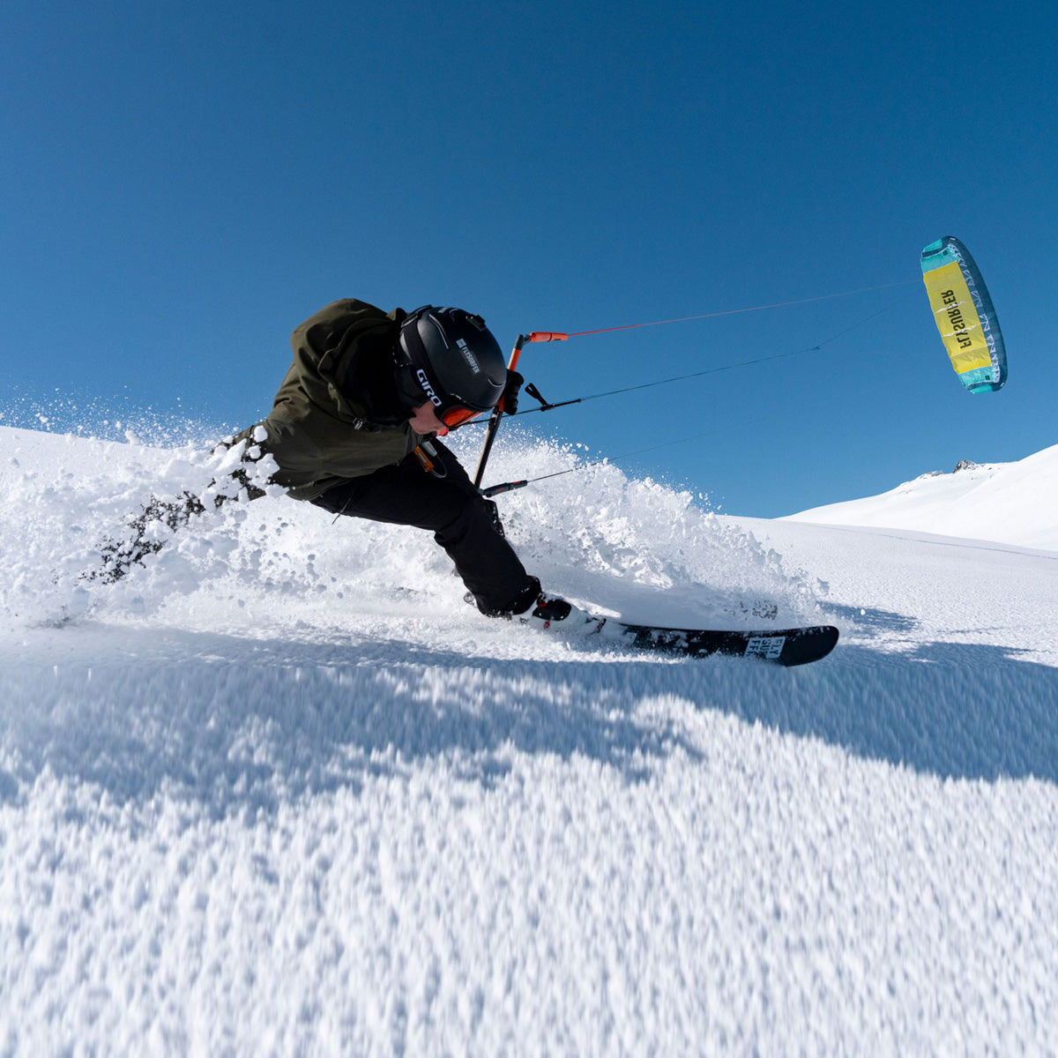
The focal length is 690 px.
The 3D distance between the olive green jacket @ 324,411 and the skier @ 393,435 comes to 20 cm.
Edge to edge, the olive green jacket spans 51 cm.
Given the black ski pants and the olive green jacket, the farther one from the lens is the black ski pants.
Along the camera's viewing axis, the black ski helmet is 172 cm out.
